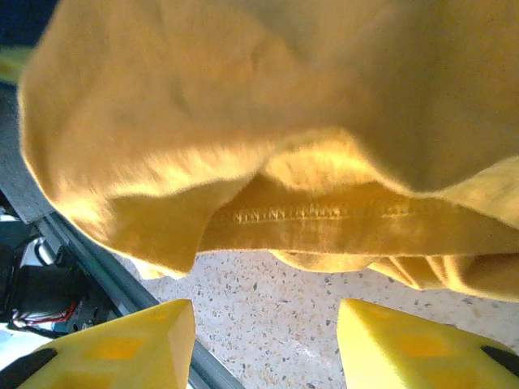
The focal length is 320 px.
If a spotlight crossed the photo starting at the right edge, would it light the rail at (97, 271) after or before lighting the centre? After
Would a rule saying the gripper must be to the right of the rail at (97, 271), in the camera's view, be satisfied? Yes
